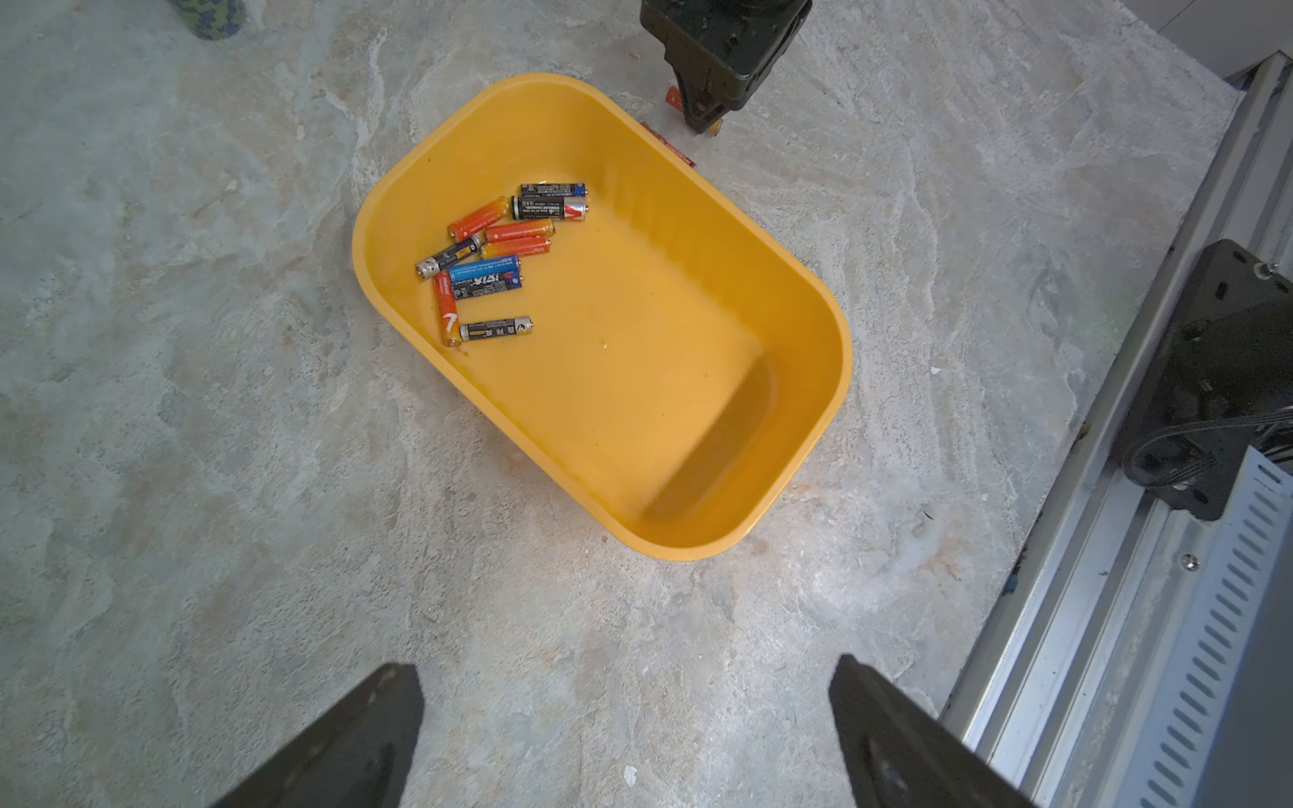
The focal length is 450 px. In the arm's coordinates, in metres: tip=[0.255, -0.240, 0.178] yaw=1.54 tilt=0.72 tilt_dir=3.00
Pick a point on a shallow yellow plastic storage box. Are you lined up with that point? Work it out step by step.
Shallow yellow plastic storage box: pixel (671, 388)
Where the gripper would land if lowered vertically: (604, 591)
Offset right in the picture ≈ 0.040 m
Offset up in the picture ≈ 0.111 m
Picture right, in the arm's axes = (cos(yaw), sin(yaw)) = (cos(1.54), sin(1.54)) = (0.031, 1.000)
Picture up, in the arm's axes = (-sin(yaw), cos(yaw)) = (-1.000, 0.031)
Move = offset right · picture right + offset up · picture up = 0.040 · (0.031, 1.000) + 0.111 · (-1.000, 0.031) = (-0.110, 0.043) m
New position = tip + move = (0.255, -0.240) + (-0.110, 0.043) = (0.145, -0.197) m
Distance to move = √((-0.110)² + 0.043²) = 0.118 m
Lined up (within 0.02 m)? 0.118 ≥ 0.02, so no
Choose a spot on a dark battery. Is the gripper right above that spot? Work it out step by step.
Dark battery: pixel (568, 209)
Where the gripper would land if lowered vertically: (604, 591)
Offset right in the picture ≈ -0.027 m
Offset up in the picture ≈ 0.219 m
Picture right, in the arm's axes = (cos(yaw), sin(yaw)) = (cos(1.54), sin(1.54)) = (0.031, 1.000)
Picture up, in the arm's axes = (-sin(yaw), cos(yaw)) = (-1.000, 0.031)
Move = offset right · picture right + offset up · picture up = -0.027 · (0.031, 1.000) + 0.219 · (-1.000, 0.031) = (-0.220, -0.020) m
New position = tip + move = (0.255, -0.240) + (-0.220, -0.020) = (0.035, -0.260) m
Distance to move = √((-0.220)² + (-0.020)²) = 0.221 m
Lined up (within 0.02 m)? 0.221 ≥ 0.02, so no
